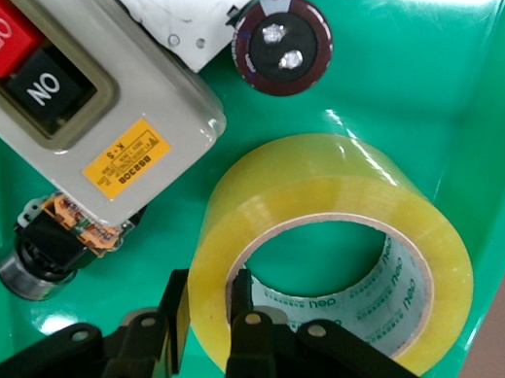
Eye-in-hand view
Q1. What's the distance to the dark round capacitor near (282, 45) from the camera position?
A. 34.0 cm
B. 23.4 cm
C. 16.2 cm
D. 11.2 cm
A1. D

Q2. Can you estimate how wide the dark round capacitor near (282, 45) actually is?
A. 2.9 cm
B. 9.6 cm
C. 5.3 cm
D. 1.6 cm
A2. A

